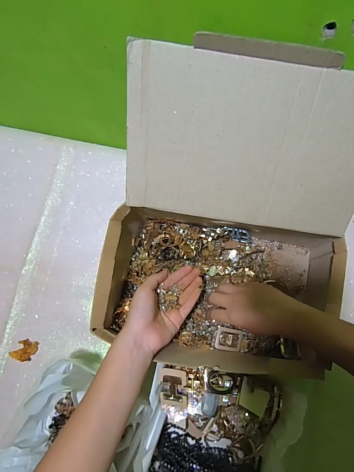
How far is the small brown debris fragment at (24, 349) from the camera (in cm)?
43.0
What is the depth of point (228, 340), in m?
0.424
